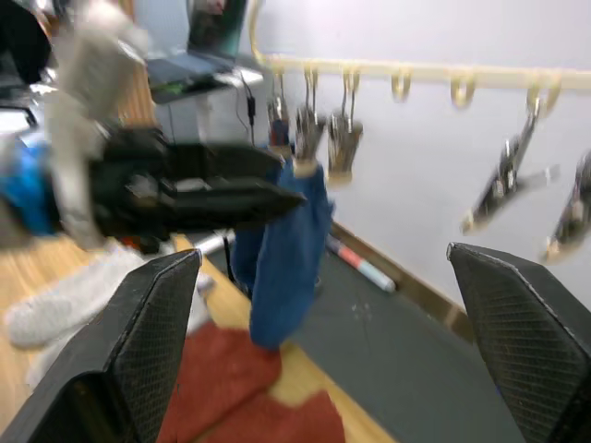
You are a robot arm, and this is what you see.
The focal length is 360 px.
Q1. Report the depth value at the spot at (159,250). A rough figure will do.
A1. 206 millimeters

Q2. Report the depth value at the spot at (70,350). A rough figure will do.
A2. 61 millimeters

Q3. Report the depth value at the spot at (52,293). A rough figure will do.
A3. 391 millimeters

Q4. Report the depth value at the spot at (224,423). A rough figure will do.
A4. 296 millimeters

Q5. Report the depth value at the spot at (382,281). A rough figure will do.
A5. 1175 millimeters

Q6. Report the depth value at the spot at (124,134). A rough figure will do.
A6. 174 millimeters

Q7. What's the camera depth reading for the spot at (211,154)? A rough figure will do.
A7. 203 millimeters

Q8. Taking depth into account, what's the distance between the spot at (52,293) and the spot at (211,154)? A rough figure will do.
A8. 313 millimeters

